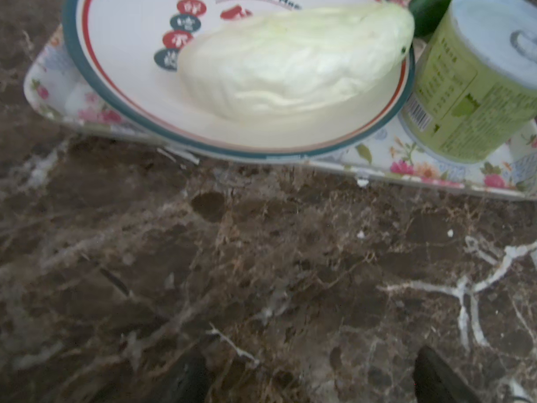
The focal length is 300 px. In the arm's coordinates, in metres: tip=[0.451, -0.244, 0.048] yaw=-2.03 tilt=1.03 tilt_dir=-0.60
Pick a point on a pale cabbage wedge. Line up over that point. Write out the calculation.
Pale cabbage wedge: pixel (290, 64)
Where the gripper would land: (287, 374)
Gap right in the picture ≈ -0.010 m
Gap up in the picture ≈ 0.115 m
Picture right, in the arm's axes = (cos(yaw), sin(yaw)) = (cos(-2.03), sin(-2.03)) = (-0.443, -0.896)
Picture up, in the arm's axes = (-sin(yaw), cos(yaw)) = (0.896, -0.443)
Move = gap right × picture right + gap up × picture up = -0.010 × (-0.443, -0.896) + 0.115 × (0.896, -0.443) = (0.107, -0.042) m
Goal = tip + move = (0.451, -0.244) + (0.107, -0.042) = (0.558, -0.286) m
Distance to move = √(0.107² + (-0.042)²) = 0.115 m
Lined up before the move (within 0.02 m)? 0.115 ≥ 0.02, so no
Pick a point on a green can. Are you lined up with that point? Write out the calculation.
Green can: pixel (492, 83)
Where the gripper would land: (287, 374)
Gap right in the picture ≈ 0.088 m
Gap up in the picture ≈ 0.111 m
Picture right, in the arm's axes = (cos(yaw), sin(yaw)) = (cos(-2.03), sin(-2.03)) = (-0.443, -0.896)
Picture up, in the arm's axes = (-sin(yaw), cos(yaw)) = (0.896, -0.443)
Move = gap right × picture right + gap up × picture up = 0.088 × (-0.443, -0.896) + 0.111 × (0.896, -0.443) = (0.060, -0.128) m
Goal = tip + move = (0.451, -0.244) + (0.060, -0.128) = (0.511, -0.372) m
Distance to move = √(0.060² + (-0.128)²) = 0.141 m
Lined up (within 0.02 m)? 0.141 ≥ 0.02, so no
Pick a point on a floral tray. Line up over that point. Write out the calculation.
Floral tray: pixel (520, 171)
Where the gripper would land: (287, 374)
Gap right in the picture ≈ 0.154 m
Gap up in the picture ≈ 0.110 m
Picture right, in the arm's axes = (cos(yaw), sin(yaw)) = (cos(-2.03), sin(-2.03)) = (-0.443, -0.896)
Picture up, in the arm's axes = (-sin(yaw), cos(yaw)) = (0.896, -0.443)
Move = gap right × picture right + gap up × picture up = 0.154 × (-0.443, -0.896) + 0.110 × (0.896, -0.443) = (0.030, -0.187) m
Goal = tip + move = (0.451, -0.244) + (0.030, -0.187) = (0.481, -0.431) m
Distance to move = √(0.030² + (-0.187)²) = 0.189 m
Lined up before the move (within 0.02 m)? 0.189 ≥ 0.02, so no
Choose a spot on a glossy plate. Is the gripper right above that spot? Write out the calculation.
Glossy plate: pixel (125, 83)
Where the gripper would land: (287, 374)
Gap right in the picture ≈ -0.086 m
Gap up in the picture ≈ 0.115 m
Picture right, in the arm's axes = (cos(yaw), sin(yaw)) = (cos(-2.03), sin(-2.03)) = (-0.443, -0.896)
Picture up, in the arm's axes = (-sin(yaw), cos(yaw)) = (0.896, -0.443)
Move = gap right × picture right + gap up × picture up = -0.086 × (-0.443, -0.896) + 0.115 × (0.896, -0.443) = (0.141, 0.026) m
Goal = tip + move = (0.451, -0.244) + (0.141, 0.026) = (0.592, -0.218) m
Distance to move = √(0.141² + 0.026²) = 0.143 m
Lined up (within 0.02 m)? 0.143 ≥ 0.02, so no
